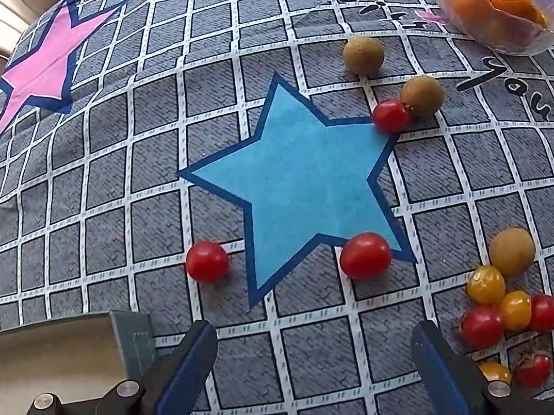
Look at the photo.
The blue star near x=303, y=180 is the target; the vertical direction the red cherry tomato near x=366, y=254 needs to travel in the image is up.
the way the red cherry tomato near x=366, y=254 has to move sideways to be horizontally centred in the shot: left.
